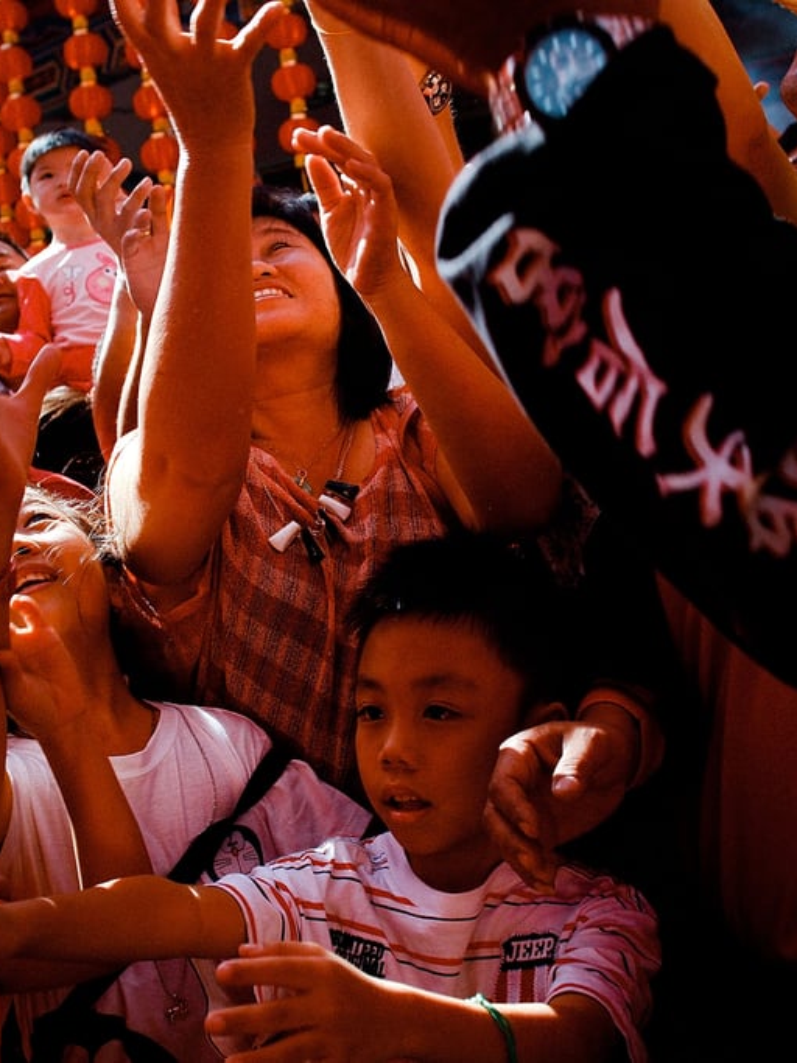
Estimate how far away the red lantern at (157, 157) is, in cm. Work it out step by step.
Endpoints: (166, 125), (166, 183)
Real span: about 21.9 cm
Apparent span = 183 - 125 = 58 px
Focal length: about 1280 px
Depth = focal length * real span / apparent span = 1280 * 21.9 / 58 = 483.3 cm
